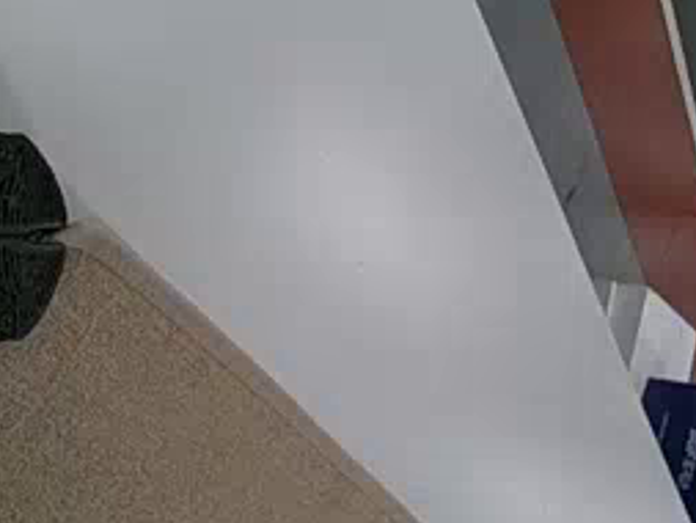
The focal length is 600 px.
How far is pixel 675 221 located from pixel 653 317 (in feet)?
3.133

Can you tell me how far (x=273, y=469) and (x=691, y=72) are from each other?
334.5 centimetres

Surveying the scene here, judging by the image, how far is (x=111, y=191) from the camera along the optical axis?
20.7 centimetres

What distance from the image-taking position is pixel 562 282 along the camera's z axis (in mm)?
461

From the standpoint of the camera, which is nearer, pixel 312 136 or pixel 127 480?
pixel 127 480

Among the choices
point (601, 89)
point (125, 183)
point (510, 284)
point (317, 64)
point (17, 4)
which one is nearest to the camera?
point (17, 4)

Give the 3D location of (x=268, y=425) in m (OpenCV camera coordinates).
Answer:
(-0.036, 0.073, 0.266)

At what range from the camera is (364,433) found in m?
0.318

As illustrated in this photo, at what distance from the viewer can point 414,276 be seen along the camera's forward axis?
0.337 m

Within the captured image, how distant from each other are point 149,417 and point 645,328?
7.457 ft

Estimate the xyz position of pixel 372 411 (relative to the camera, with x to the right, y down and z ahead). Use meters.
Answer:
(0.012, 0.079, 0.321)

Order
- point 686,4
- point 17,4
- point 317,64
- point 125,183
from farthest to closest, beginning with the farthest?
point 686,4 > point 317,64 > point 125,183 > point 17,4

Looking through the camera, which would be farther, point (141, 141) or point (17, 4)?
point (141, 141)

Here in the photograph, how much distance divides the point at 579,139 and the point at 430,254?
2.110 metres

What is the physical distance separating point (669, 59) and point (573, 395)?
283.6 centimetres

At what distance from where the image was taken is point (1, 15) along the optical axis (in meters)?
0.174

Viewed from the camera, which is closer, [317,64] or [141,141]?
[141,141]

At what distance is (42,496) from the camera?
0.632ft

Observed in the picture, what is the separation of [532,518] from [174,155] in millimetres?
380

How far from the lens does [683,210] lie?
10.061ft

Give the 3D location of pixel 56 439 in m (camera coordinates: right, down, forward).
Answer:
(-0.100, 0.061, 0.195)

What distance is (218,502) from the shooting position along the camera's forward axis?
24.7 centimetres

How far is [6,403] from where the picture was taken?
0.182m
